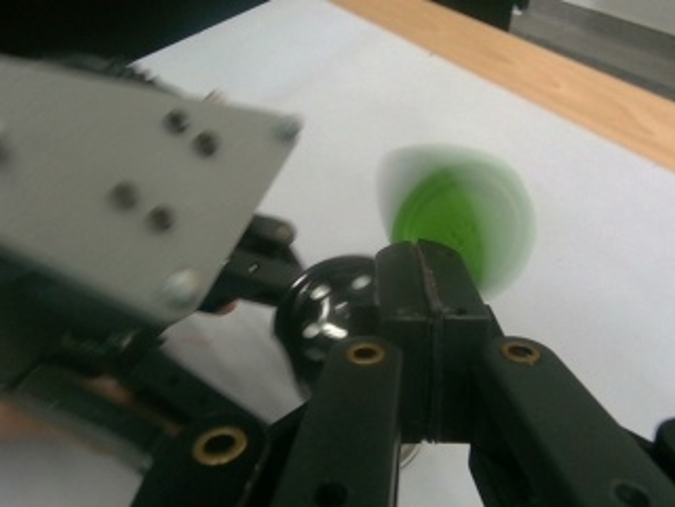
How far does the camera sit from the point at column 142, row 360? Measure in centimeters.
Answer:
11.0 centimeters from the camera.
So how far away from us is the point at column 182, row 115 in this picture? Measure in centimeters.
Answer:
I'd say 8.2 centimeters.
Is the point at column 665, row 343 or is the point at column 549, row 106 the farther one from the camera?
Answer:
I think the point at column 549, row 106.
